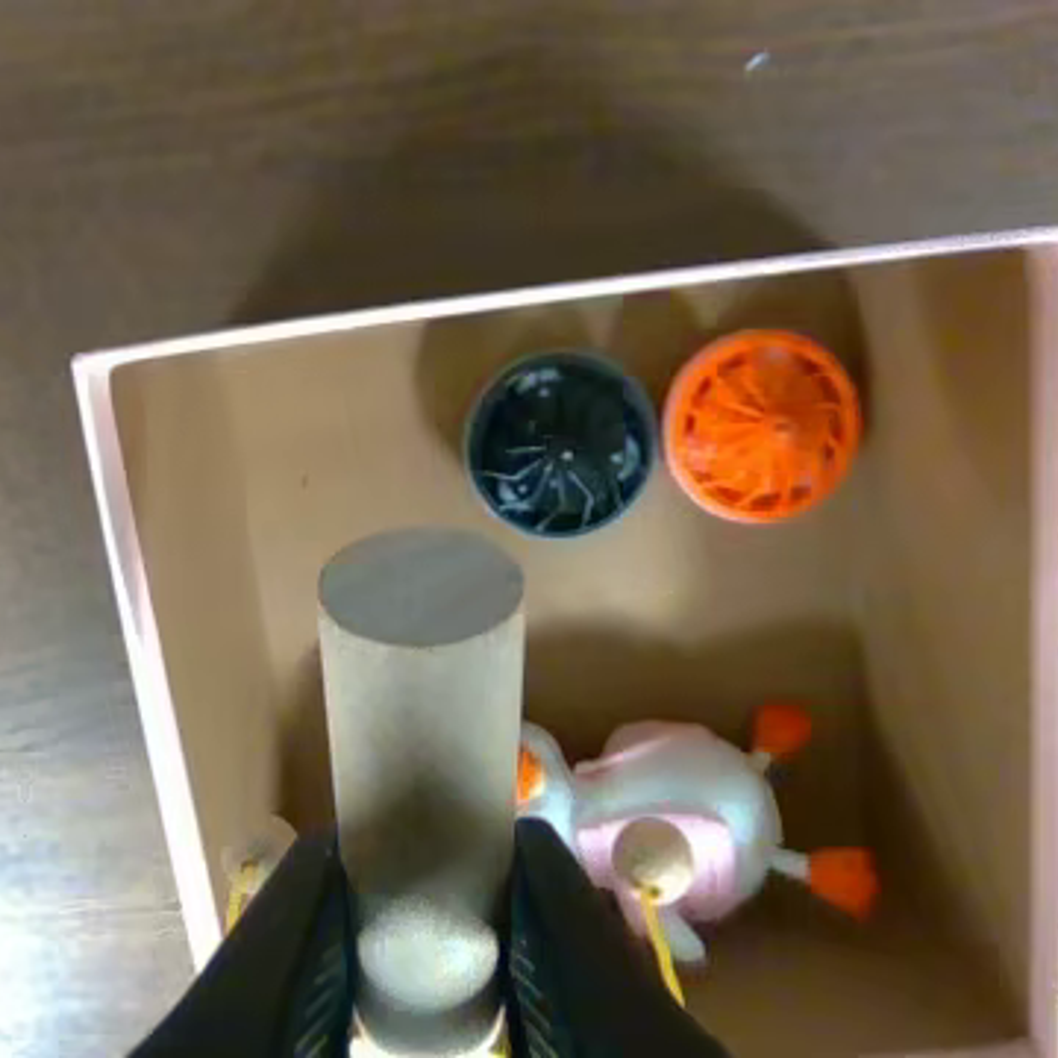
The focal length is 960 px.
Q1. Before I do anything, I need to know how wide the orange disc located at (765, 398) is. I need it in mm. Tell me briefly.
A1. The true width of the orange disc located at (765, 398) is 52 mm.

